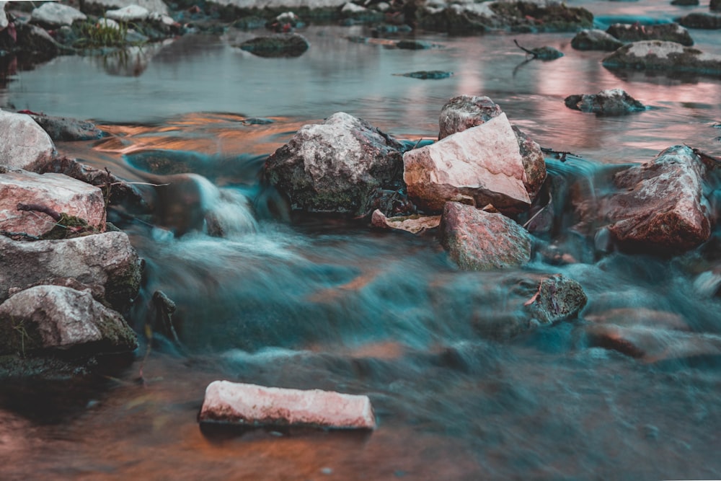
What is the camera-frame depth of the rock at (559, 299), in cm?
405.5
